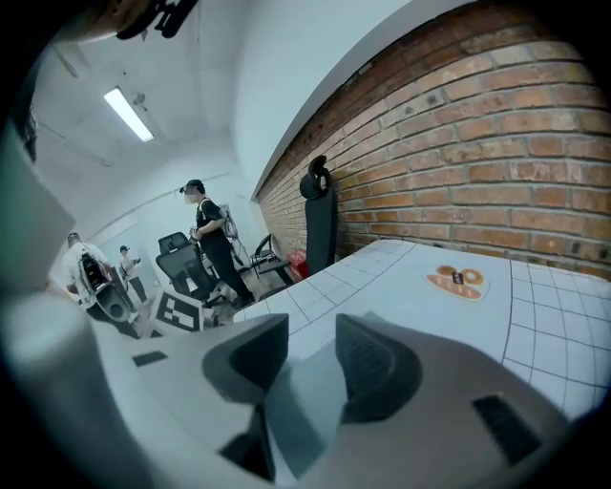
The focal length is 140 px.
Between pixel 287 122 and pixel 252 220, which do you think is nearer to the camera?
pixel 287 122

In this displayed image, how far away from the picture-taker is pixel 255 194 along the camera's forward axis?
2404 millimetres

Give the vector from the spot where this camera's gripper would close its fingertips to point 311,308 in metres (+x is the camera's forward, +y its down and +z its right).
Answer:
(0.204, 0.099, 0.010)

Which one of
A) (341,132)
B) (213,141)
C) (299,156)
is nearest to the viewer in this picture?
(341,132)

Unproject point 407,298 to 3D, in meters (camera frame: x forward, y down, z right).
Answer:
(0.248, 0.114, 0.197)

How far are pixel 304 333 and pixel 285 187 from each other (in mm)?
1349

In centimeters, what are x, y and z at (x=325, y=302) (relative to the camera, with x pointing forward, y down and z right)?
(32.2, 14.1, 3.5)

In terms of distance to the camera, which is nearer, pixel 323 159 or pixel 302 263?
pixel 323 159

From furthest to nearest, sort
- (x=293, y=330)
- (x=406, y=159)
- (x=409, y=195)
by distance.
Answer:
(x=409, y=195) → (x=406, y=159) → (x=293, y=330)

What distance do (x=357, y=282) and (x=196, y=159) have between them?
3713 millimetres

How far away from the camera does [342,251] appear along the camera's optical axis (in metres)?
0.930

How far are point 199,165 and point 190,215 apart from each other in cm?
106.9

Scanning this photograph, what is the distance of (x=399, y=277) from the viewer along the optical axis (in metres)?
0.317

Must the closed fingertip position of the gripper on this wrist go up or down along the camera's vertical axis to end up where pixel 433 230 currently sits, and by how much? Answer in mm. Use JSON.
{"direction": "up", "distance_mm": 93}

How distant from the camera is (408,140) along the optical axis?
0.361 m

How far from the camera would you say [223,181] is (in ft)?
8.621

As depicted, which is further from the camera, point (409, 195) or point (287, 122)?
point (287, 122)

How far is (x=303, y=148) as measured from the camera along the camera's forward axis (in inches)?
34.70

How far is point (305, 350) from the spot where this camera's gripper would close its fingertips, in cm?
16.8

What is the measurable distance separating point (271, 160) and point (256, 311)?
1.216m

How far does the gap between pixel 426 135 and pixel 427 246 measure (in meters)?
0.357

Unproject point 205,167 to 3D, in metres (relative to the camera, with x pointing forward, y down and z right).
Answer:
(2.429, -1.578, -2.202)

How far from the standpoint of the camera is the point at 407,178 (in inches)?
16.61

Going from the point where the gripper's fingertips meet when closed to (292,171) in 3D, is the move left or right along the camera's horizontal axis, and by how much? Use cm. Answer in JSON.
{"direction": "left", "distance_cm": 14.0}

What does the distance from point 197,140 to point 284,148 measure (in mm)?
3001

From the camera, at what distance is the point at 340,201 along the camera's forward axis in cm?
77.1

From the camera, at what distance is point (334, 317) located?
266 millimetres
